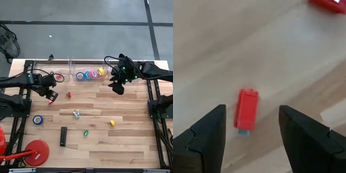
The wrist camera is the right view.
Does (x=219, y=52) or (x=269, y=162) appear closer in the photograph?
(x=219, y=52)

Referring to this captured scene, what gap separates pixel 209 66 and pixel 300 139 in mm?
128

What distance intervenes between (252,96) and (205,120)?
0.102 metres

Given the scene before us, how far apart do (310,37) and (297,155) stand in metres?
0.143

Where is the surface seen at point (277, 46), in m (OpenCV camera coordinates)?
(0.017, -0.040, 0.192)

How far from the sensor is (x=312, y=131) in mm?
76

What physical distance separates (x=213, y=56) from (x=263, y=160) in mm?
127

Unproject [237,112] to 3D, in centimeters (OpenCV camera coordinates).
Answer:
(-2.2, 2.5, 18.6)

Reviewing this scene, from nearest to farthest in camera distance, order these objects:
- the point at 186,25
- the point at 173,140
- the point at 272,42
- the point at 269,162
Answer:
the point at 173,140 < the point at 186,25 < the point at 272,42 < the point at 269,162

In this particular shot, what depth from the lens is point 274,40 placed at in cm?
19.0

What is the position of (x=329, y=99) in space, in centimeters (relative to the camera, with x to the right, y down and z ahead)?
(7.4, 1.4, 21.4)

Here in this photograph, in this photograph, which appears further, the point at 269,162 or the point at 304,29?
the point at 269,162

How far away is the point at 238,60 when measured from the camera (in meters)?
0.186

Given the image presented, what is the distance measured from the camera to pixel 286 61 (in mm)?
196

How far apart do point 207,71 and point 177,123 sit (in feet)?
0.207

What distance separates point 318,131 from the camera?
0.250 feet

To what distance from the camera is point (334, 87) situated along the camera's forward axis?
0.212 meters

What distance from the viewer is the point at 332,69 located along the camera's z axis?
0.208 metres

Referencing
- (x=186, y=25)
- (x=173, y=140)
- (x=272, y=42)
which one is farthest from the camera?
(x=272, y=42)

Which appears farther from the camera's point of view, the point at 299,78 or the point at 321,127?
the point at 299,78

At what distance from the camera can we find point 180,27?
169mm

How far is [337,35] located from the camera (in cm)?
20.2

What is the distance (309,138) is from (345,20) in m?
0.168
